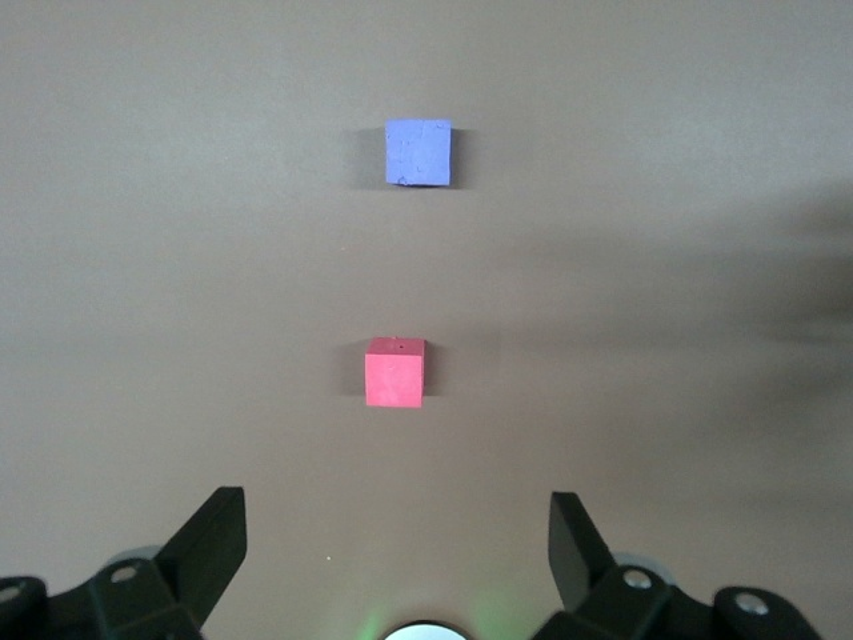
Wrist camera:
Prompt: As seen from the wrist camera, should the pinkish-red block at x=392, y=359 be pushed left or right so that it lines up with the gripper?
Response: Right.

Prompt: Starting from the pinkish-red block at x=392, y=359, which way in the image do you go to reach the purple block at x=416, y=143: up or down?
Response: Up.

